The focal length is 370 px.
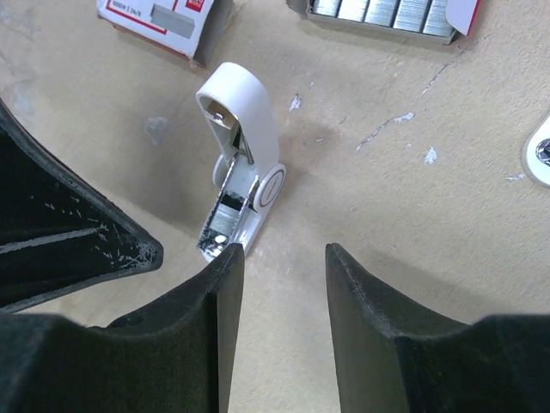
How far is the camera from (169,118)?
0.710 feet

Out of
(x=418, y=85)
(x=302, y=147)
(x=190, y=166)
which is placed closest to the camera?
(x=418, y=85)

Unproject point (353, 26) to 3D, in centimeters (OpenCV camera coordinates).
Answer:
(3.8, -8.6, 17.7)

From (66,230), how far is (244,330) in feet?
0.349

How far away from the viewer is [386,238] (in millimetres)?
179

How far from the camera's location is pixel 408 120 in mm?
173

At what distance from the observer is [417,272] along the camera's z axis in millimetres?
174

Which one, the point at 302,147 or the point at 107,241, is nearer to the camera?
the point at 107,241

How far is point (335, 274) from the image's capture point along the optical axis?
11.3 cm

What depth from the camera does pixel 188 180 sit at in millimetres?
214

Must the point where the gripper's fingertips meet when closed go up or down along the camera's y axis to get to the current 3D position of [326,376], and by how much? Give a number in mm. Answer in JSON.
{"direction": "down", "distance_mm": 71}

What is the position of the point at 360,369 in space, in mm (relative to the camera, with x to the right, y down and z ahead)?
(18, 33, 75)

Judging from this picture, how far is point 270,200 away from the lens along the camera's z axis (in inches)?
7.50

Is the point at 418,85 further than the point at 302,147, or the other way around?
the point at 302,147

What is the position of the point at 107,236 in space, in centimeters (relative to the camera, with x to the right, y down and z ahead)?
(-7.0, 1.2, 15.8)

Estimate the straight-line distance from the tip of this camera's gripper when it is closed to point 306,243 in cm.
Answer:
4.5

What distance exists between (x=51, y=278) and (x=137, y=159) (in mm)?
97

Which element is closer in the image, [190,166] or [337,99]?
[337,99]

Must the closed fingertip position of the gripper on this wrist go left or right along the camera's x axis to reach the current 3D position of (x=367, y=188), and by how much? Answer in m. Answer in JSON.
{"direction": "right", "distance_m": 0.041}

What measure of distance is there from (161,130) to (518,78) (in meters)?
0.182

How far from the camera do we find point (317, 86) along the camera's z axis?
7.35 inches

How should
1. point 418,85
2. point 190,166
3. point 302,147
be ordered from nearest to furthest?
point 418,85 → point 302,147 → point 190,166

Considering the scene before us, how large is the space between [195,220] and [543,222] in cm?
17.1

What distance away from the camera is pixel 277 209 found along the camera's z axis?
0.197m

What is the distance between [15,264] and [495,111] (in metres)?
0.202

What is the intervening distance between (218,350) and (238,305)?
3.5 cm

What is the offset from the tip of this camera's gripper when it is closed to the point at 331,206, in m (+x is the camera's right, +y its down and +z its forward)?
(0.025, -0.017, 0.038)
